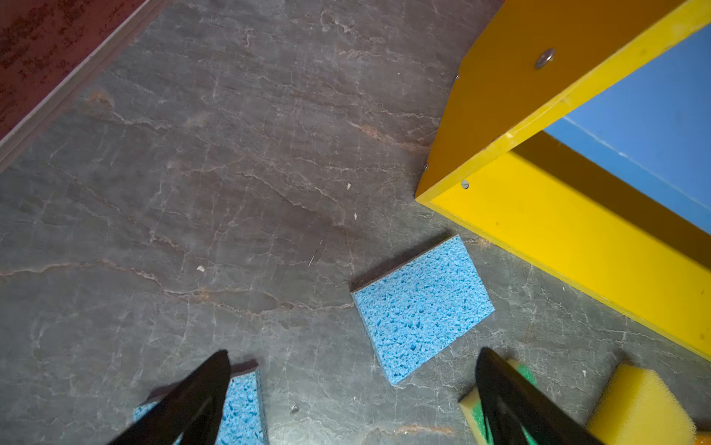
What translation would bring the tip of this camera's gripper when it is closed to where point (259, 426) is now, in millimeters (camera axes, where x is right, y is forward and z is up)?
(-65, 79, -84)

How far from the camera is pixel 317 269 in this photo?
22.2 cm

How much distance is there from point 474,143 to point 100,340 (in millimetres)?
298

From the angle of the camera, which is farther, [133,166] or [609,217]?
[609,217]

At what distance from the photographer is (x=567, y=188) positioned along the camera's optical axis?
0.297m

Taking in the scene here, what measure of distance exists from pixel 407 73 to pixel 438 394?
0.317 metres

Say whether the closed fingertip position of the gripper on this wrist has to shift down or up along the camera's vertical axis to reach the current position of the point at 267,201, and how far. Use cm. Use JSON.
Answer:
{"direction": "up", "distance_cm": 6.6}

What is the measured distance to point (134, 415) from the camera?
161 mm

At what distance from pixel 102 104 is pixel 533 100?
32.2 centimetres

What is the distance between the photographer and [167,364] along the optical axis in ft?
0.597

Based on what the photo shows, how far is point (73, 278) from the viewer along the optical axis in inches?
7.12

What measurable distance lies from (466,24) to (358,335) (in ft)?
1.297

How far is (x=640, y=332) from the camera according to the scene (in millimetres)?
290

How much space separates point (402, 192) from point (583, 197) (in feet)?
0.751

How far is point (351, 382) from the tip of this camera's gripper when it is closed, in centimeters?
13.6

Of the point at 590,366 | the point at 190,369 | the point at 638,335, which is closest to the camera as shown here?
the point at 190,369

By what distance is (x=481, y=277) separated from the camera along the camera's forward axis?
259 mm

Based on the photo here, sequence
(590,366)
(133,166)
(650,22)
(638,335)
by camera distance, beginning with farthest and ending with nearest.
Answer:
(638,335) > (590,366) > (133,166) > (650,22)

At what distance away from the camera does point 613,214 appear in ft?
0.997

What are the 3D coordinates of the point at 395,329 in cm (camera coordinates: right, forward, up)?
(3.6, 21.2, -8.7)

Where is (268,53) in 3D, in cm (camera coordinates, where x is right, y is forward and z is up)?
(-8.8, 26.0, 16.2)

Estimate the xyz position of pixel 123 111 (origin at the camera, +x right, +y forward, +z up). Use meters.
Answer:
(-0.197, 0.215, 0.088)

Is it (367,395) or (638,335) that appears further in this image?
(638,335)

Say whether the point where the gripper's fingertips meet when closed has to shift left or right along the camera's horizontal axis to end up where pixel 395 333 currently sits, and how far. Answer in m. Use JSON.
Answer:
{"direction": "right", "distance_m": 0.036}

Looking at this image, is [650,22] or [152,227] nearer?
[650,22]

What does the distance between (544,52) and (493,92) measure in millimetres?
46

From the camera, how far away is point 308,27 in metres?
0.280
